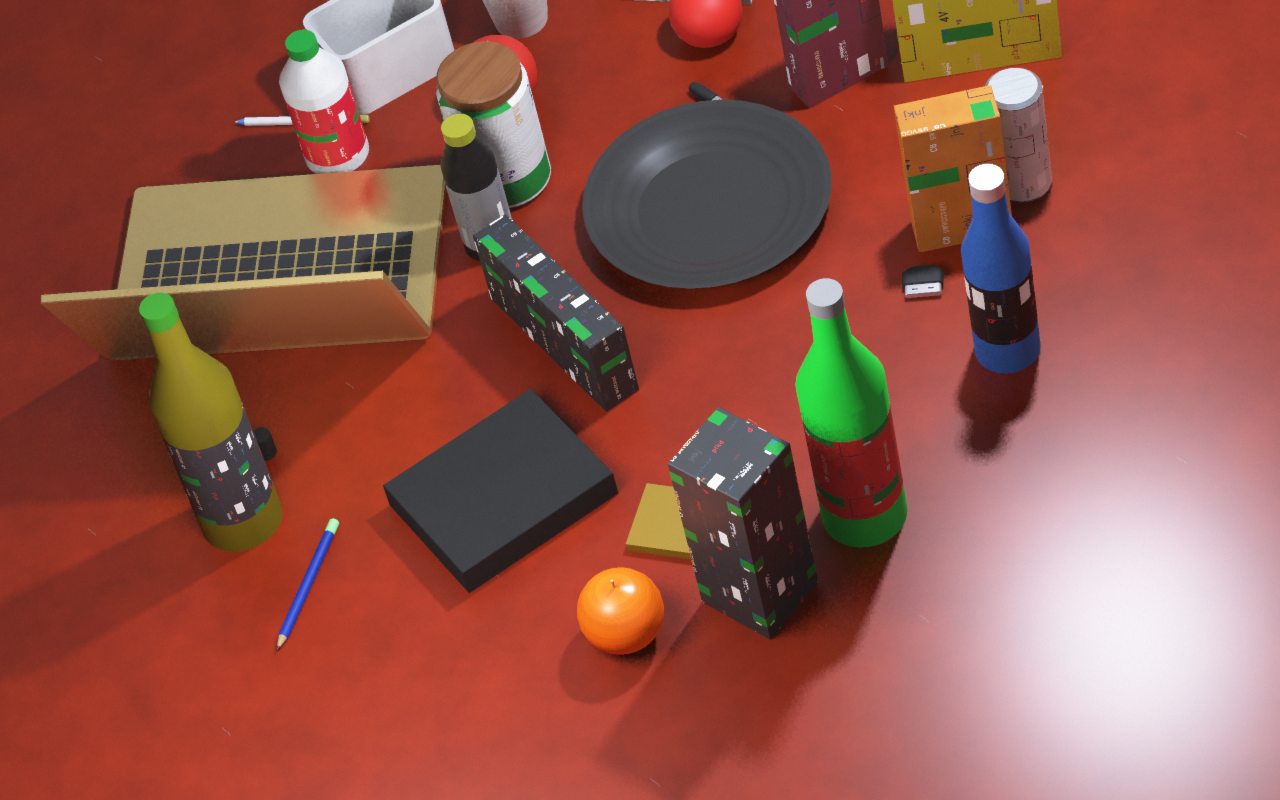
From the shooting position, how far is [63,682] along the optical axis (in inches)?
127.64

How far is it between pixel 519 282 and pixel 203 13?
0.612 metres

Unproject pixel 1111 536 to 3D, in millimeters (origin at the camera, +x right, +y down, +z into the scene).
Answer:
(408, 118, 3162)

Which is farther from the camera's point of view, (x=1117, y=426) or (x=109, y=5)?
(x=109, y=5)

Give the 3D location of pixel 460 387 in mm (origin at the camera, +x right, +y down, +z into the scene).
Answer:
(-166, -12, 3384)

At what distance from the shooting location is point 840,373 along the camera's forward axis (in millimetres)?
3035

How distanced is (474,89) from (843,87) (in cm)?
37.6

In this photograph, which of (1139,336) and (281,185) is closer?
(1139,336)

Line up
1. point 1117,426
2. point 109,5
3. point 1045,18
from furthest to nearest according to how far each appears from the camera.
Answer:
point 109,5, point 1045,18, point 1117,426

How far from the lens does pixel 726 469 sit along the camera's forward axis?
3019 mm

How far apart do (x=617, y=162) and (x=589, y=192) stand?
0.047 meters

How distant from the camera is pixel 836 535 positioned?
3.198 m

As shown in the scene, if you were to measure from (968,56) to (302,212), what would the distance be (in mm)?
660

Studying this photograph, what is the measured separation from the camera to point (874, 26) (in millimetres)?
3506

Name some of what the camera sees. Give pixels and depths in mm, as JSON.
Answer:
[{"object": "bottle", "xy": [208, 436], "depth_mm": 3178}]

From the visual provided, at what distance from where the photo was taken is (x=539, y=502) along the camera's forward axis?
3244 millimetres

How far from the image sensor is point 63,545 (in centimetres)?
334.1

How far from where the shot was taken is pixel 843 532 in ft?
10.456
